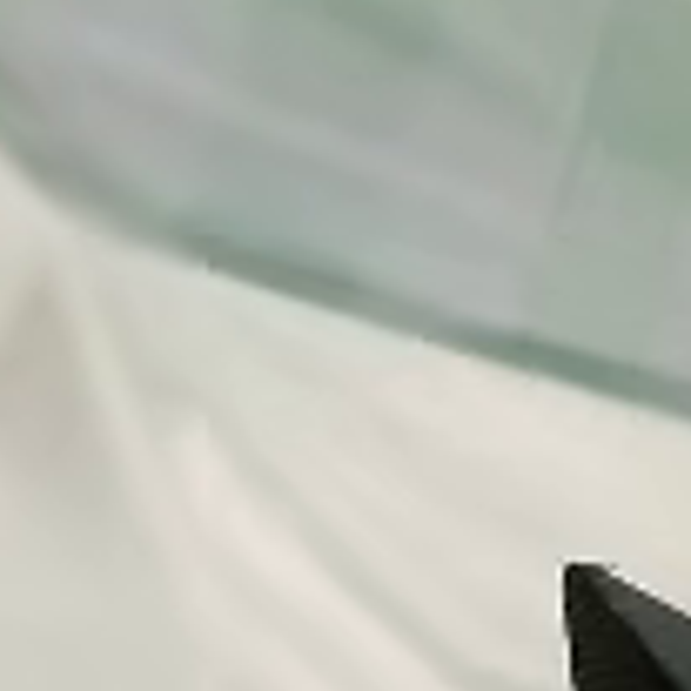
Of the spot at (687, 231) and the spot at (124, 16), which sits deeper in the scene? the spot at (687, 231)
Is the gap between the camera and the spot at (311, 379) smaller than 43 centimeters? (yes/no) yes
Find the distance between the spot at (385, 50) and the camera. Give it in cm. 29.5 centimeters
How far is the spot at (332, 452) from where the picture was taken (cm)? 29.8 centimeters
